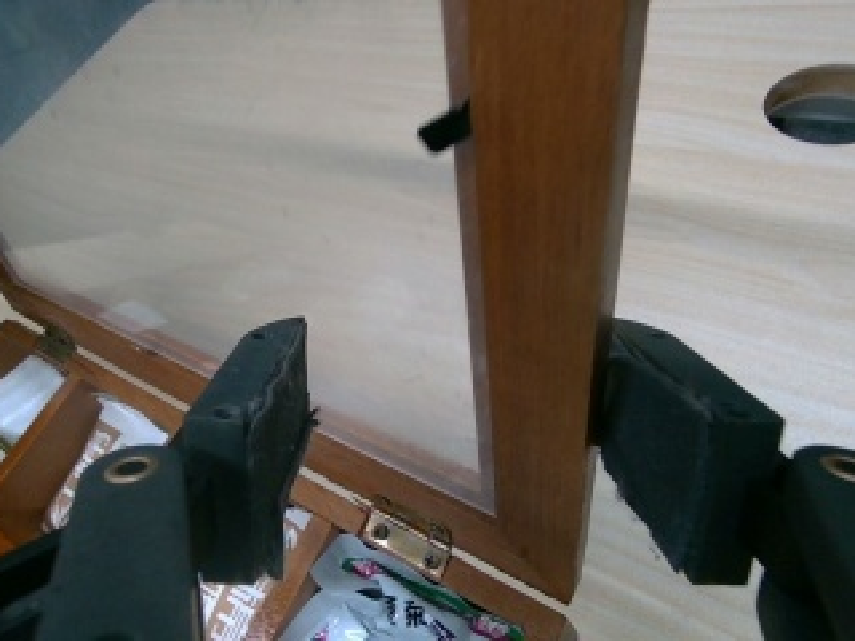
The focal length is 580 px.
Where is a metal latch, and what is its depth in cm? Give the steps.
Pixel: (399, 530)
Edge pixels: (369, 518), (448, 558)
Span in the image = sqrt((448 - 369)**2 + (558 - 518)**2) = 89 px
Physical span ~ 2.3 cm
Distance = focal length * physical span / span in the image = 580 * 2.3 / 89 = 15.0 cm
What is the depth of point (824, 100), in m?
0.249
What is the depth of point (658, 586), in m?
0.172
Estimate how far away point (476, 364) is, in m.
0.092
